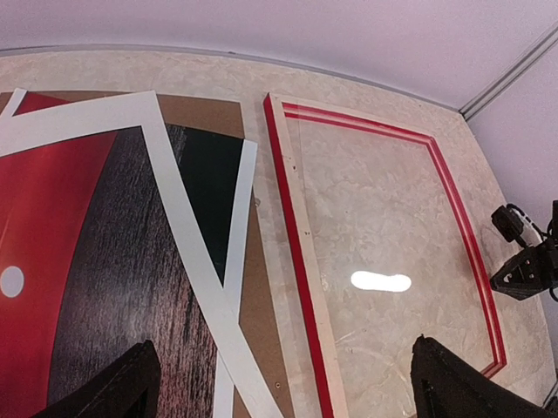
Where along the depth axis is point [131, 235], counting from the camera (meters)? 0.244 meters.
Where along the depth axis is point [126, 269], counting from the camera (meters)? 0.230 meters.
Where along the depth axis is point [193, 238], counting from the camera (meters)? 0.267 meters.
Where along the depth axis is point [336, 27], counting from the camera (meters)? 0.420 meters.
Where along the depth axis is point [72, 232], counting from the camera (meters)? 0.222 meters.
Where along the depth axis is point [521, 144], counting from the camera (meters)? 0.587 meters.
